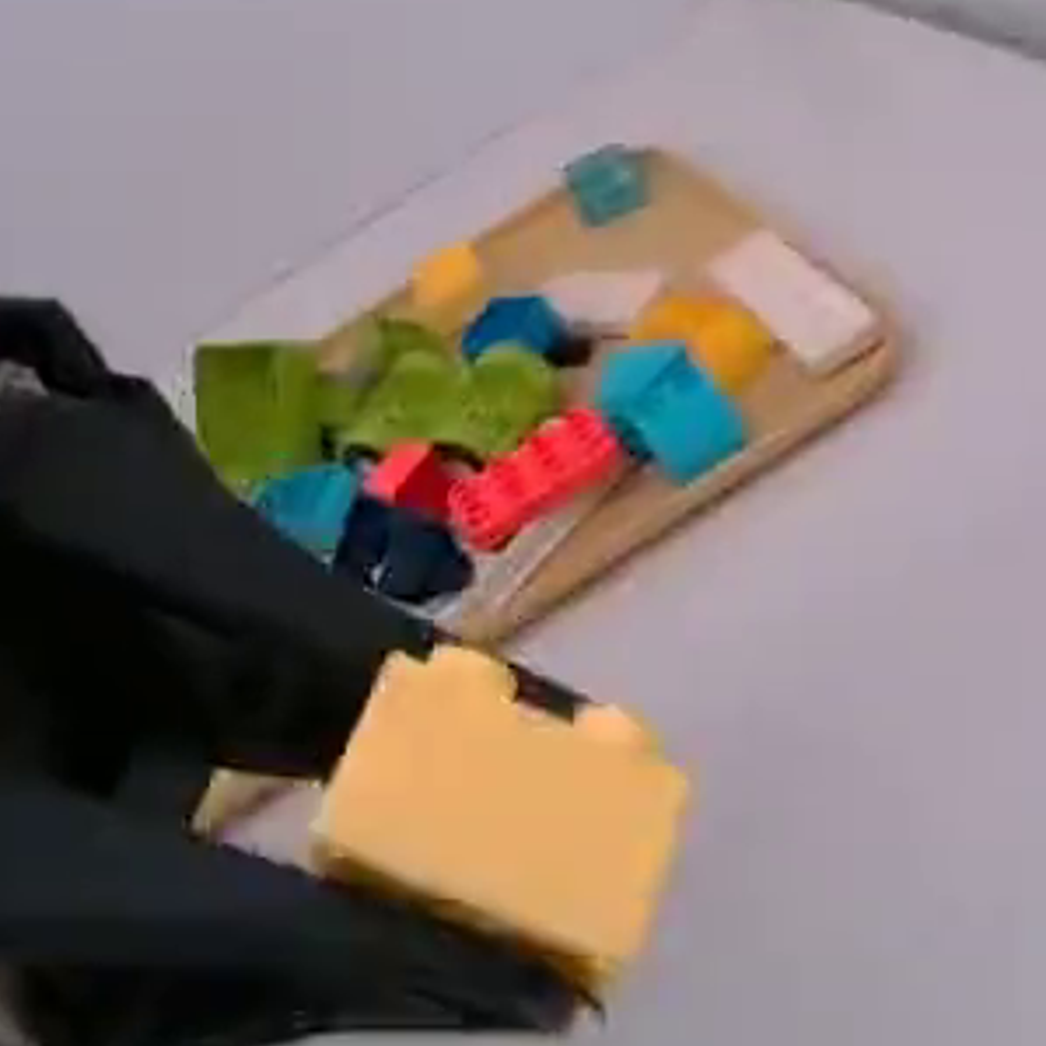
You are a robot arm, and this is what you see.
Let me know the length of the yellow block at [502, 809]. In cm, please. Leave out the unit. 3.3
From the camera, how far is the yellow block at [502, 809]? In cm, please. Leave out the unit. 12.9
Width of the yellow block at [502, 809] please. In cm, please. Leave out the unit. 2.1
Estimate depth: the wooden tray at [704, 225]. In cm, please. Leave out the unit. 63.5
